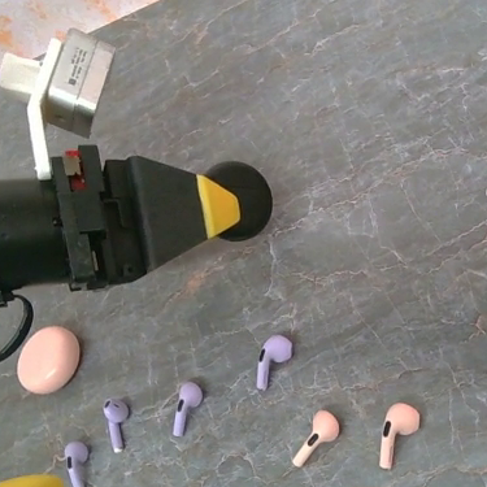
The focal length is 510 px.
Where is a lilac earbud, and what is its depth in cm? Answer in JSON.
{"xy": [277, 349], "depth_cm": 28.9}
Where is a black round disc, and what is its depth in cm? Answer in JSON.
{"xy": [239, 178], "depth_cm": 31.0}
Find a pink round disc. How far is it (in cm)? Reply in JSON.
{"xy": [48, 360], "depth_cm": 35.2}
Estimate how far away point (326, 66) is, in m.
0.378
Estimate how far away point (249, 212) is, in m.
0.312
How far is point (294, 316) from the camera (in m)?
0.306
